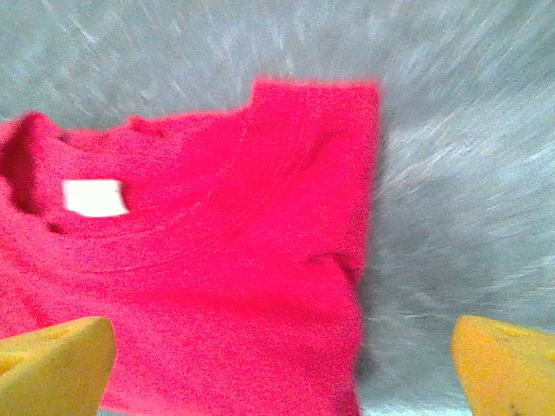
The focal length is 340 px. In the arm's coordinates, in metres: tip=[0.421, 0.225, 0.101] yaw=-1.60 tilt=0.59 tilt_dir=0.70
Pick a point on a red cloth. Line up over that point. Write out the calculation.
Red cloth: pixel (222, 282)
Spot straight below the gripper: (342, 278)
Gap right in the image ~ -0.059 m
Gap up in the image ~ -0.006 m
Image right, in the arm's axes = (cos(yaw), sin(yaw)) = (cos(-1.60), sin(-1.60)) = (-0.029, -1.000)
Image up, in the arm's axes = (-sin(yaw), cos(yaw)) = (1.000, -0.029)
Move = gap right * image right + gap up * image up = -0.059 * (-0.029, -1.000) + (-0.006) * (1.000, -0.029) = (-0.004, 0.059) m
Goal = tip + move = (0.421, 0.225) + (-0.004, 0.059) = (0.417, 0.284) m
Distance to move = sqrt((-0.004)**2 + 0.059**2) = 0.059 m
Lined up before the move (within 0.02 m)? 0.059 >= 0.02, so no
